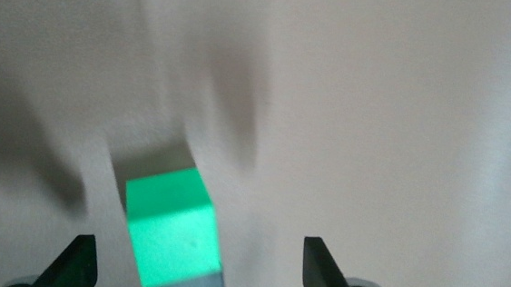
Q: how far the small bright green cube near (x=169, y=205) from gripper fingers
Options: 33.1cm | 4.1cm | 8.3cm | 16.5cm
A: 4.1cm
